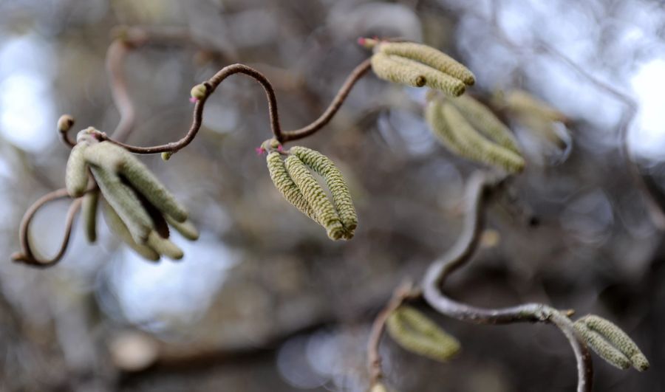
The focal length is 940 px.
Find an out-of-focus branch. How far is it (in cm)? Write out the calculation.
Location: (380, 328)
Opposite edges: (369, 384), (405, 282)
Apparent size = sqrt((405 - 369)**2 + (384 - 282)**2) = 108 px
True size ~ 3.3 cm
Distance from the camera = focal length * true size / apparent size = 940 * 3.3 / 108 = 28.7 cm
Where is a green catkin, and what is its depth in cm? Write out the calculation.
Location: (137, 177)
Opposite edges: (95, 145), (186, 217)
Apparent size = sqrt((186 - 95)**2 + (217 - 145)**2) = 116 px
True size ~ 2.7 cm
Distance from the camera = focal length * true size / apparent size = 940 * 2.7 / 116 = 21.9 cm
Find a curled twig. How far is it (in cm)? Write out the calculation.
Location: (26, 227)
Opposite edges: (26, 263), (66, 190)
Apparent size = sqrt((66 - 26)**2 + (263 - 190)**2) = 83 px
True size ~ 2.4 cm
Distance from the camera = focal length * true size / apparent size = 940 * 2.4 / 83 = 27.2 cm
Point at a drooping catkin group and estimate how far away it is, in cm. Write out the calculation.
Location: (126, 198)
Opposite edges: (73, 148), (182, 254)
Apparent size = sqrt((182 - 73)**2 + (254 - 148)**2) = 152 px
True size ~ 3.5 cm
Distance from the camera = focal length * true size / apparent size = 940 * 3.5 / 152 = 21.6 cm
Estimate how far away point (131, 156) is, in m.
0.21
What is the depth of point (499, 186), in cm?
33.1
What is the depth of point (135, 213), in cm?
21.6
